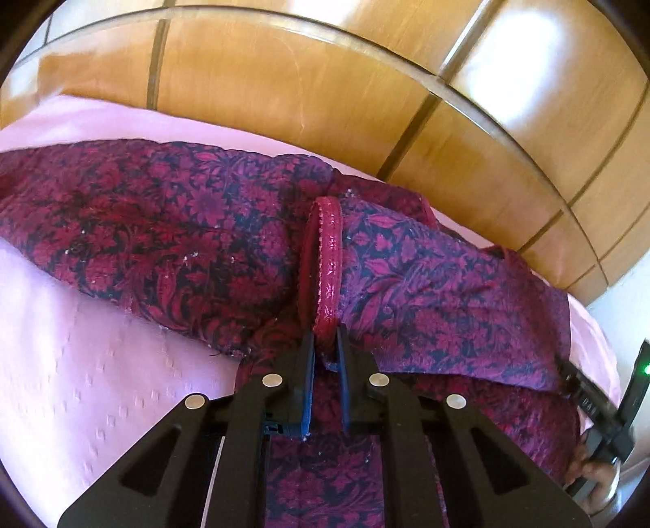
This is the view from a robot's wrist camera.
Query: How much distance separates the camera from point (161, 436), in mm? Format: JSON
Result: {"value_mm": 47}
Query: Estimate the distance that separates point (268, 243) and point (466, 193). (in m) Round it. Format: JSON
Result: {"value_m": 0.36}
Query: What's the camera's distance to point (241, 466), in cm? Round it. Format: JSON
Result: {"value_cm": 4}
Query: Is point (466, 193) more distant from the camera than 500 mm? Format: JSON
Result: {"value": false}
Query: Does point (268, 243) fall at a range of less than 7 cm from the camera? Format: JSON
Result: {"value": false}
